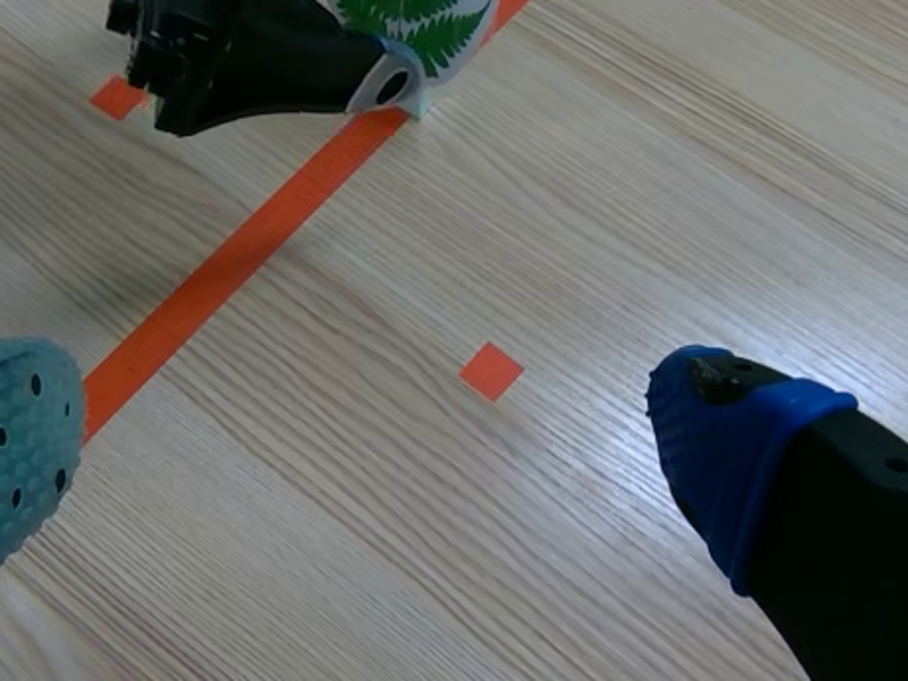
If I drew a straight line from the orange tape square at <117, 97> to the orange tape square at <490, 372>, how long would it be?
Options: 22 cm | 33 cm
22 cm
